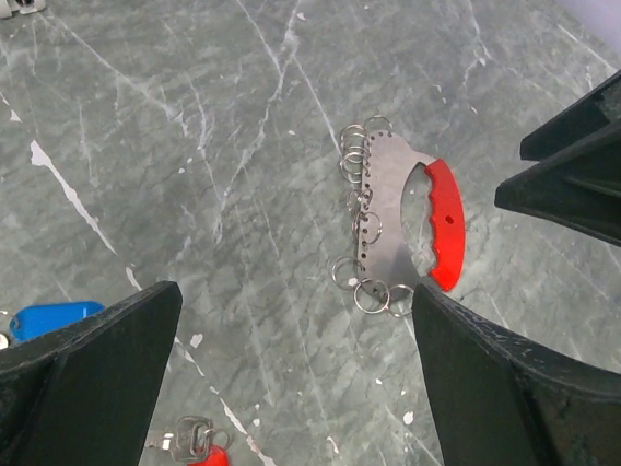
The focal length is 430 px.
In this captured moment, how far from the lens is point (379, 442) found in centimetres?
25.8

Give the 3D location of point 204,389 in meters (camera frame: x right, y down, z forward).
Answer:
(-0.061, 0.092, 0.247)

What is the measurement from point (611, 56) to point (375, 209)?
41.6cm

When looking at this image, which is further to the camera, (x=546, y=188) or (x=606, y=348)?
(x=606, y=348)

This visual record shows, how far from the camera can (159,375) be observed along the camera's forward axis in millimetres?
130

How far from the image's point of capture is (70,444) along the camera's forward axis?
0.083 metres

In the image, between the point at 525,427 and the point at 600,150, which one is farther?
the point at 600,150

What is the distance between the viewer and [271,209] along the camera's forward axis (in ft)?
1.016

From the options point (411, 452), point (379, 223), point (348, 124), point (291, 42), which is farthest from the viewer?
point (291, 42)

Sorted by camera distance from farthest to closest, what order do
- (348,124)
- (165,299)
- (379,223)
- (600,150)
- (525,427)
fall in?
1. (348,124)
2. (379,223)
3. (600,150)
4. (165,299)
5. (525,427)

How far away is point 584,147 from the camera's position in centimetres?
18.8

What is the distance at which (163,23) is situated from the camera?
363mm

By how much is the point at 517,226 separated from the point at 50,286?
0.349m

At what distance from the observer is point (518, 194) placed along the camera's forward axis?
8.55 inches

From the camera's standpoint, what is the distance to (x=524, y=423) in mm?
70

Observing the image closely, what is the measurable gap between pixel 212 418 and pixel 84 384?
6.73 inches

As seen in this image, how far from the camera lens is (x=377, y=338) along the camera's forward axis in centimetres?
28.7

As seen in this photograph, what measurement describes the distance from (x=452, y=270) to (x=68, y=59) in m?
0.330

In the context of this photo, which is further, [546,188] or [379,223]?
[379,223]

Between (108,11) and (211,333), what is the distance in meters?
0.282

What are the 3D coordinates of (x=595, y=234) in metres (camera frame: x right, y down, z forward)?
(0.134, 0.001, 0.200)

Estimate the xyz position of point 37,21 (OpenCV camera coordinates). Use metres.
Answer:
(-0.211, -0.164, 0.332)

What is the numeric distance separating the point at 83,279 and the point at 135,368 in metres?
0.172
